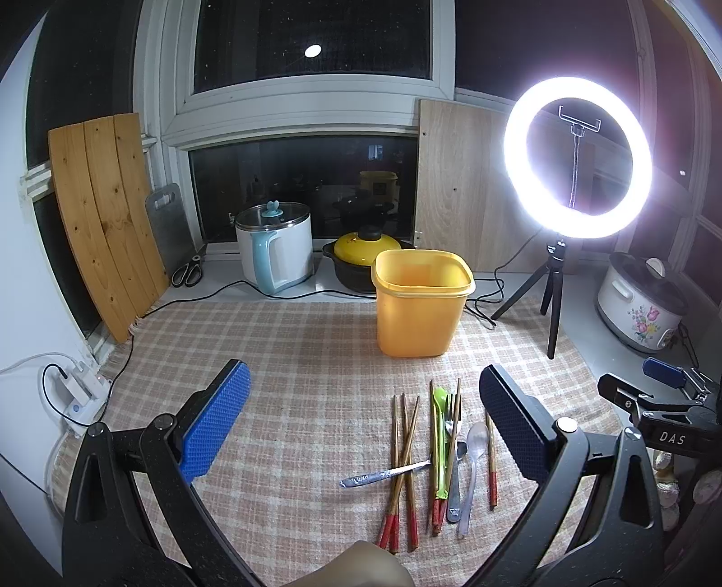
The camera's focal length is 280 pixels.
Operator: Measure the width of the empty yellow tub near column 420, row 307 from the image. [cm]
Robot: 12 centimeters, roughly.
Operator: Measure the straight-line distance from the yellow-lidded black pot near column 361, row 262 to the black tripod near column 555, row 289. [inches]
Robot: Around 14 inches.
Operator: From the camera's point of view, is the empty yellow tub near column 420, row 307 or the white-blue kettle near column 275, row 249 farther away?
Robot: The white-blue kettle.
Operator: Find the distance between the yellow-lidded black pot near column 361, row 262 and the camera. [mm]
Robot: It's 533 millimeters away.
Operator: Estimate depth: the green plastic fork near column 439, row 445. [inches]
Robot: Roughly 12 inches.
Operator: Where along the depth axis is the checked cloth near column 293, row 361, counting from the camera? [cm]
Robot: Around 42 centimeters.
